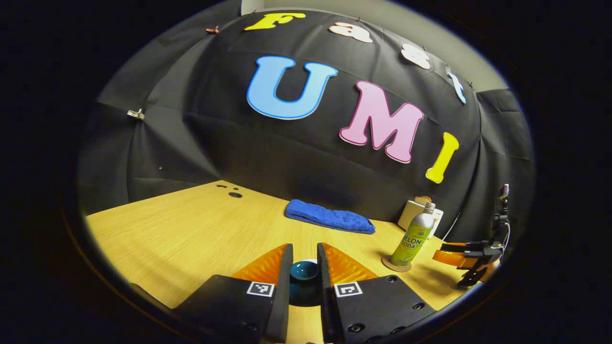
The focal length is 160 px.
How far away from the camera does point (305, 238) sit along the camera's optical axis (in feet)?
1.278

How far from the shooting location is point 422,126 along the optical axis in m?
0.627

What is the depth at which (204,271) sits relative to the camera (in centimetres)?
14.4

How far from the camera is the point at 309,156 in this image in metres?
0.652

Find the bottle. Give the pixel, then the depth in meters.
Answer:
(415, 237), 0.263 meters

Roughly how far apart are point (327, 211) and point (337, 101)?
0.552 metres

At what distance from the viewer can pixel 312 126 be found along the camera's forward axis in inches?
24.29

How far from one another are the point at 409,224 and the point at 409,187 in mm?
229

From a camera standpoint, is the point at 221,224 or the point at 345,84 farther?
the point at 345,84

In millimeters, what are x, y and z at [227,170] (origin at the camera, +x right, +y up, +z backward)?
(-385, 29, -659)

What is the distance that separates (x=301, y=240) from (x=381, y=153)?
55.0cm

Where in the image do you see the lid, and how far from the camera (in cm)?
(304, 271), 10.1 cm

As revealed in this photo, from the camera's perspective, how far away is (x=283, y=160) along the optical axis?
652 millimetres

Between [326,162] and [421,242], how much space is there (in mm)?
509

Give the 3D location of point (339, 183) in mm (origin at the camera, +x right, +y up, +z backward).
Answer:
(134, -39, -690)

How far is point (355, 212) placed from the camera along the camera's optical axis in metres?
0.737

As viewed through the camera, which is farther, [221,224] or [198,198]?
[198,198]

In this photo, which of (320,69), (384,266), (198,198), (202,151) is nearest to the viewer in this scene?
(384,266)

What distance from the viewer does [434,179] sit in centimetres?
69.5
